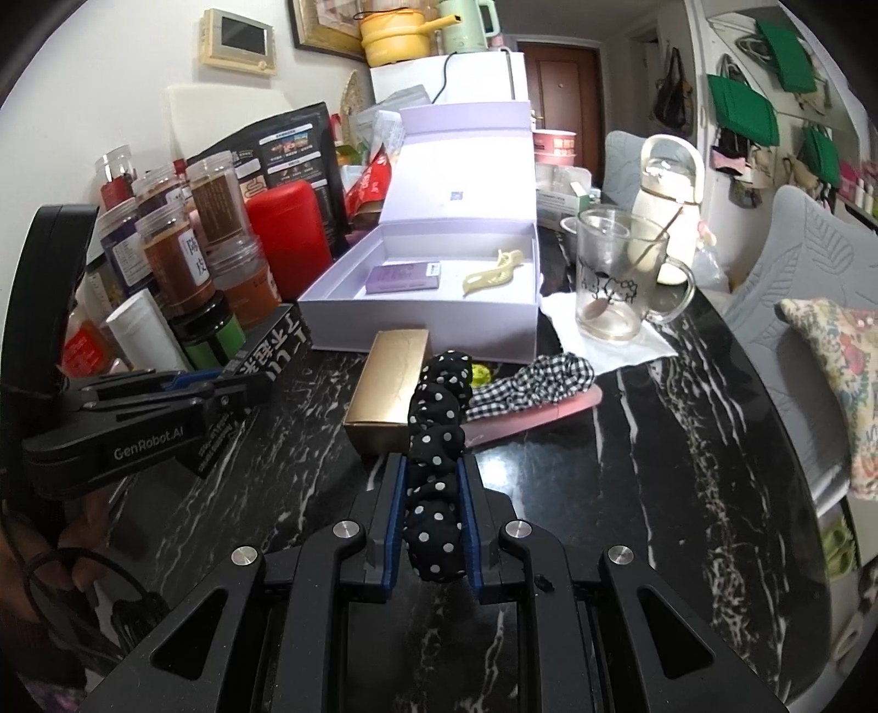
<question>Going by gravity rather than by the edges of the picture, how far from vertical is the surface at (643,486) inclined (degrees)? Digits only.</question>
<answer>90</answer>
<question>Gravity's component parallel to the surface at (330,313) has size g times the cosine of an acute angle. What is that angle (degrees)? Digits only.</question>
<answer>2</answer>
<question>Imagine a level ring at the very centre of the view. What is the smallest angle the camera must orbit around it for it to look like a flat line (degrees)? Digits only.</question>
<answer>39</answer>
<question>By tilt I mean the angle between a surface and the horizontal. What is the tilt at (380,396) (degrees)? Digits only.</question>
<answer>3</answer>
